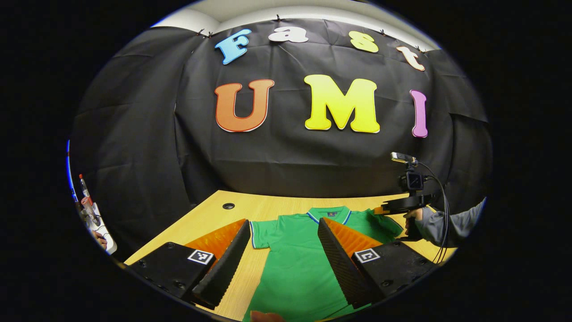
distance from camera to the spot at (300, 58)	0.527 m
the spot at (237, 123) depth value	0.618 m
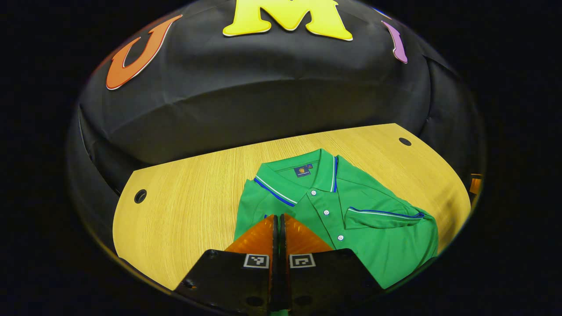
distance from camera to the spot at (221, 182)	0.251 m
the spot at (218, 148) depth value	0.354 m
